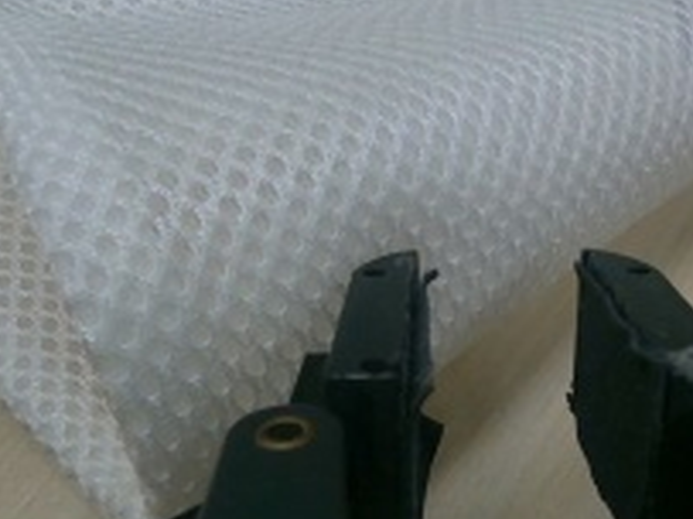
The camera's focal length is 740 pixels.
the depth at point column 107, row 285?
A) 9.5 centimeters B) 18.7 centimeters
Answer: A)
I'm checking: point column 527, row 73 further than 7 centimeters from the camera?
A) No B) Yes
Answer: B)
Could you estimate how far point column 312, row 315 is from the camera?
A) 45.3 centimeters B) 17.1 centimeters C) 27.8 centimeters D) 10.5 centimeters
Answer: D)
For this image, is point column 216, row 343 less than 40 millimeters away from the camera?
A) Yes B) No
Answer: B)
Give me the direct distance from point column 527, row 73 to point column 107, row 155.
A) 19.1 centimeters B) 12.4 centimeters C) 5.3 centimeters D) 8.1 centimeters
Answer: D)
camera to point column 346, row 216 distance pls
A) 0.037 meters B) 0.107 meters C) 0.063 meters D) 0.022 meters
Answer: B)
